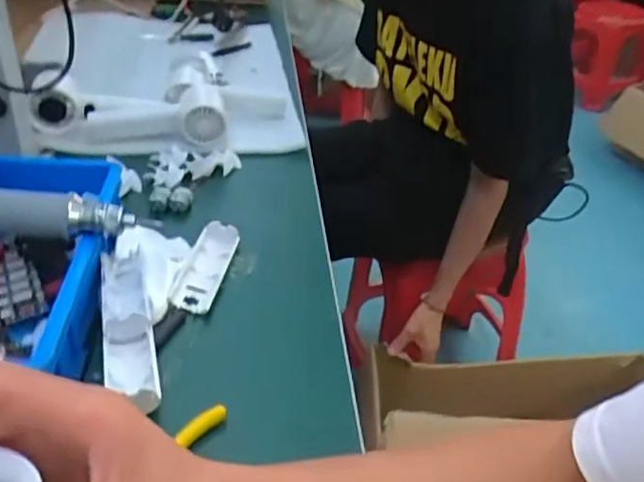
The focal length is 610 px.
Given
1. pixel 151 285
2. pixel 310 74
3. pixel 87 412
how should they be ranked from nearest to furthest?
1. pixel 87 412
2. pixel 151 285
3. pixel 310 74

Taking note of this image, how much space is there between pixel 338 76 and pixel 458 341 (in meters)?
1.095

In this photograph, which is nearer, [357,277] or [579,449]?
[579,449]

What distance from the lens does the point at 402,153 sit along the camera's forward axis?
1037 millimetres

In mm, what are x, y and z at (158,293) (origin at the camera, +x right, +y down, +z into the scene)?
(-129, 41, 486)

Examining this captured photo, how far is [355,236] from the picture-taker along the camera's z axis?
1.161 m

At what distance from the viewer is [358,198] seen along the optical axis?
111.2 cm

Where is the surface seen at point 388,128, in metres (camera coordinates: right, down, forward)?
(0.116, -0.197, 1.068)

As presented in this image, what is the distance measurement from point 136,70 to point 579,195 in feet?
2.967

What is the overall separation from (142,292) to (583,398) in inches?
35.70

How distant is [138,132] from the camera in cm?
72.5

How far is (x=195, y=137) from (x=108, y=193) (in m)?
0.180

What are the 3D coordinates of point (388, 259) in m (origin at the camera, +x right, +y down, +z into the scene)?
(0.136, 0.038, 1.242)

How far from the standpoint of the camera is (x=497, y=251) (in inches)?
42.67

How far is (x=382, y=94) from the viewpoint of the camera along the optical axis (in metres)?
1.091

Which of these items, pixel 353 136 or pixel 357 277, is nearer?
pixel 353 136

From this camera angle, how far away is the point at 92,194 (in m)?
0.553

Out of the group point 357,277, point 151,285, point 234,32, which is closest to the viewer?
point 151,285

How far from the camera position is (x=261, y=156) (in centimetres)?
73.5

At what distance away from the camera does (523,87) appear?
3.099 ft

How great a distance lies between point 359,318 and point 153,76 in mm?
698

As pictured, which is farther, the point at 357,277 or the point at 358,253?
the point at 357,277

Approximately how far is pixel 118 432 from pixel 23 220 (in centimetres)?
26.5
